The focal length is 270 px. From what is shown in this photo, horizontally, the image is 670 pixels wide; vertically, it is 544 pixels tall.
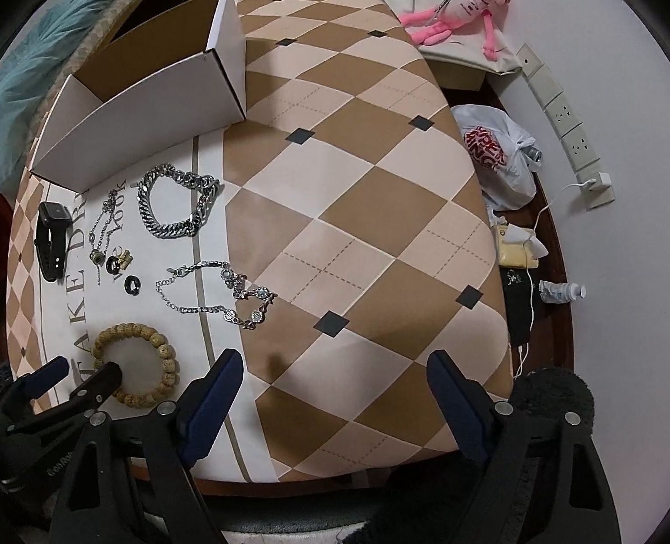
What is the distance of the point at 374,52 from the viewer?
169mm

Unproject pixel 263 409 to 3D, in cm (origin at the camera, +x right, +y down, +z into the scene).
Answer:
(-4.3, 8.2, 14.2)

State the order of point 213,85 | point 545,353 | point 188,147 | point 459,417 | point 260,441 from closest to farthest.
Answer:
point 459,417 < point 213,85 < point 260,441 < point 188,147 < point 545,353

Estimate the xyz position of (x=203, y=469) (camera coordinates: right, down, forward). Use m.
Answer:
(-0.095, 0.140, 0.135)

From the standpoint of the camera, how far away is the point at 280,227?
6.01 inches

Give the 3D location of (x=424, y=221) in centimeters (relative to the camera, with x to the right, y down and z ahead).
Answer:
(5.3, -3.0, 15.2)

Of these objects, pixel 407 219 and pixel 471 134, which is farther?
pixel 471 134

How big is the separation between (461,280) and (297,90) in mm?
174

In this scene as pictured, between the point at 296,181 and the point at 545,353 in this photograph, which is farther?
the point at 545,353

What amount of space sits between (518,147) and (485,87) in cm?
33.8

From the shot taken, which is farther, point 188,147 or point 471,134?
point 471,134

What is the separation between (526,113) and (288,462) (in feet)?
2.773

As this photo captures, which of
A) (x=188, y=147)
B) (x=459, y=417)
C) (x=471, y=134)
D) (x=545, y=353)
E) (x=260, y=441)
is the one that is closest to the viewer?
(x=459, y=417)

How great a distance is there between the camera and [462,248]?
150 millimetres

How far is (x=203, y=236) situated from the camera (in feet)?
0.500

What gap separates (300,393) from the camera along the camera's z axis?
143 mm

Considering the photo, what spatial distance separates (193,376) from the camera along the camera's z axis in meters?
0.143

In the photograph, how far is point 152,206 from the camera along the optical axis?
0.509 ft

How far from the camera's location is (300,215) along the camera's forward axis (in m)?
0.153

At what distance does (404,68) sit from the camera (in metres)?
0.166

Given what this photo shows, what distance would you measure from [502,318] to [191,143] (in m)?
0.247

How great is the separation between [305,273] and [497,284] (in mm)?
121
